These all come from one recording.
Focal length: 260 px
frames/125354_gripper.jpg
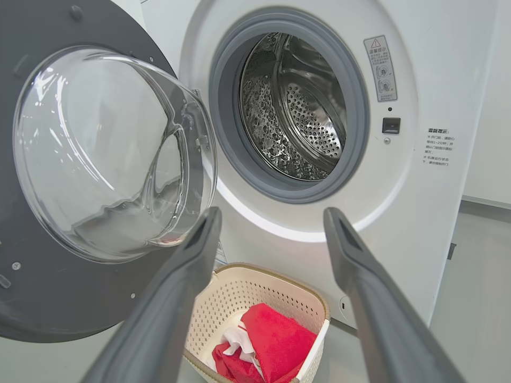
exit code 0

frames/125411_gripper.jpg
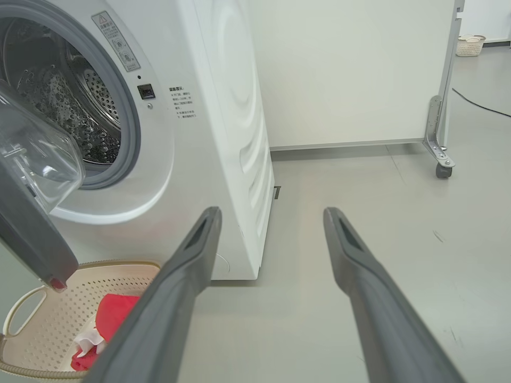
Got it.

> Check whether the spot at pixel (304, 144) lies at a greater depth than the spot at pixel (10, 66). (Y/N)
Y
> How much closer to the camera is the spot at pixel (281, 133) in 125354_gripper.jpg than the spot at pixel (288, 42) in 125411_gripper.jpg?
33.2 cm
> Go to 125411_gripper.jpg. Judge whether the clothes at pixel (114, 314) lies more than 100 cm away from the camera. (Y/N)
N
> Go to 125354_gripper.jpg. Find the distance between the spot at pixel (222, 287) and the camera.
55.0 cm
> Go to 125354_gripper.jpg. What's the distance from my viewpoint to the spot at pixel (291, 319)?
46.0 cm
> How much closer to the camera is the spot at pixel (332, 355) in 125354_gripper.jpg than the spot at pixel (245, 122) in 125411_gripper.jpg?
11.4 cm
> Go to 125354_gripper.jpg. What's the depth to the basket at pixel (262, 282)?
53.3 cm
